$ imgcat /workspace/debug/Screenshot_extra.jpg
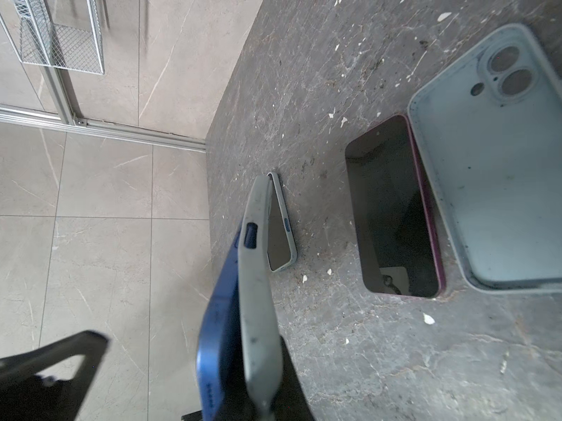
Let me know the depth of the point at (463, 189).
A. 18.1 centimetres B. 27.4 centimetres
A
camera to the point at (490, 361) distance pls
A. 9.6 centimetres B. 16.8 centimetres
B
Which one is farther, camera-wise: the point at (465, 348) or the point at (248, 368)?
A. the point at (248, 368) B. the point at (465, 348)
B
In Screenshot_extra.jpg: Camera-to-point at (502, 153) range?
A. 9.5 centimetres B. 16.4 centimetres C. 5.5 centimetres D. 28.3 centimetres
B
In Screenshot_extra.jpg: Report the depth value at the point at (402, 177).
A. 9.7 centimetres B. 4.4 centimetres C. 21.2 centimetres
C
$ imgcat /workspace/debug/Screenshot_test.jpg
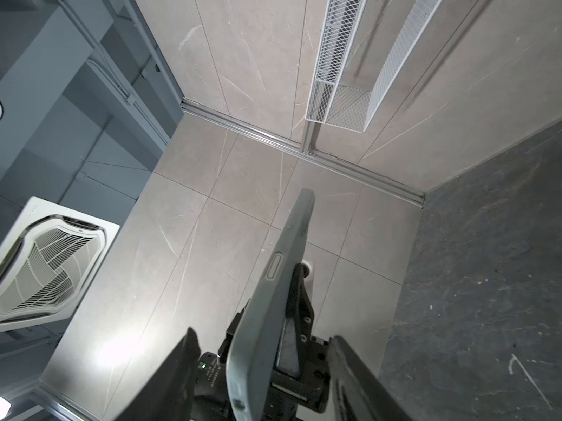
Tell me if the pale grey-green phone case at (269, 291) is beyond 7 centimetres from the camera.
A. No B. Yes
B
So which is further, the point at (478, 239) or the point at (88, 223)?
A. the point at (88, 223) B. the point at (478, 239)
A
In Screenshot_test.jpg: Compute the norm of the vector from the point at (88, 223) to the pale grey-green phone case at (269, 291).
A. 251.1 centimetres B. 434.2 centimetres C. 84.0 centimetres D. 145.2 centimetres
A
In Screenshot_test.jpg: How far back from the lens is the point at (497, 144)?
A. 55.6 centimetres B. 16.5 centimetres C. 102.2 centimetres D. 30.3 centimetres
A
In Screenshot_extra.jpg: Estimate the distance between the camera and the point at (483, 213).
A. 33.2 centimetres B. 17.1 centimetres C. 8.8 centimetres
B
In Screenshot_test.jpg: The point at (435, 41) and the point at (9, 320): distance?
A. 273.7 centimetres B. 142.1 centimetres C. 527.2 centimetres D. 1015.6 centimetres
A
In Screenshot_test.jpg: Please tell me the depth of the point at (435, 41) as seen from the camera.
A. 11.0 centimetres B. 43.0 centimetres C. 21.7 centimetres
B
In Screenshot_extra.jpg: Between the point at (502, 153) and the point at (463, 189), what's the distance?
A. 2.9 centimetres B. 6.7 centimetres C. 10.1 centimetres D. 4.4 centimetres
A
